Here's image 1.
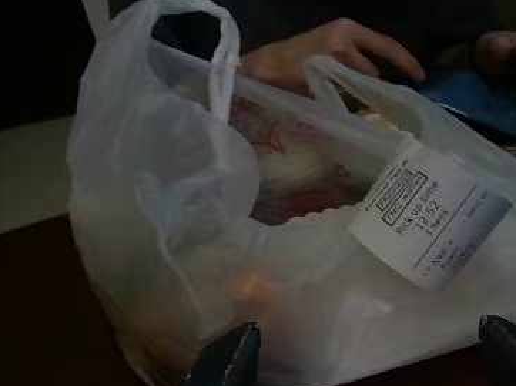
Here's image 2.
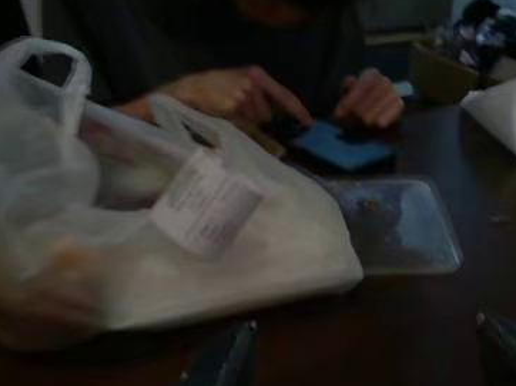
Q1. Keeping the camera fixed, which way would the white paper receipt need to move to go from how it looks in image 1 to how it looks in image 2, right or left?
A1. left

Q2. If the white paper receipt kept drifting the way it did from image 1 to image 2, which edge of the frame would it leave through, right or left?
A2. left

